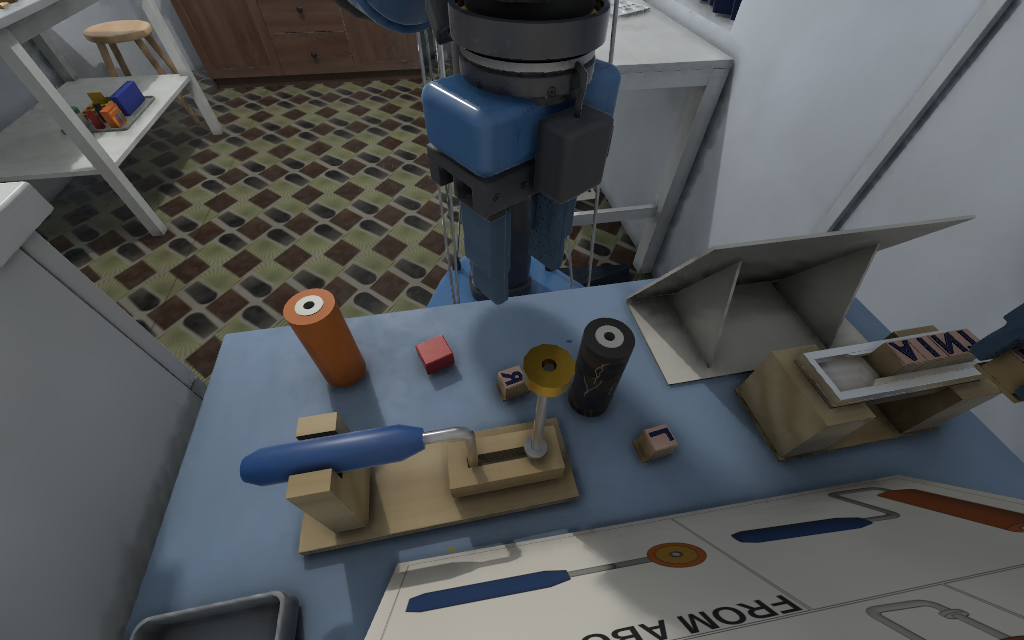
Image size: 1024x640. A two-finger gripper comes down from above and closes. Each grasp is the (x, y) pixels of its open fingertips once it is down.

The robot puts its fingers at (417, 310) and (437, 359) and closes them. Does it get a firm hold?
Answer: No

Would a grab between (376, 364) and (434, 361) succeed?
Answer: No

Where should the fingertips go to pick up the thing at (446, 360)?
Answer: [[412, 368], [458, 348]]

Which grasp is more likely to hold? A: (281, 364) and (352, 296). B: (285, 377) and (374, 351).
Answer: A

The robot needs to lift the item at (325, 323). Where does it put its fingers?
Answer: [[286, 345], [355, 313]]

